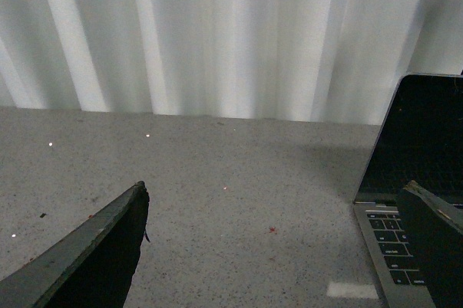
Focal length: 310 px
Exercise: find the lateral displacement from the fingertips to the laptop near (431,162).
1. 22.6 centimeters to the left
2. 22.6 centimeters to the right
2.
How far must I push the gripper forward so the fingertips line up with the laptop near (431,162)?
1. 23.4 centimeters
2. 39.0 centimeters
1.
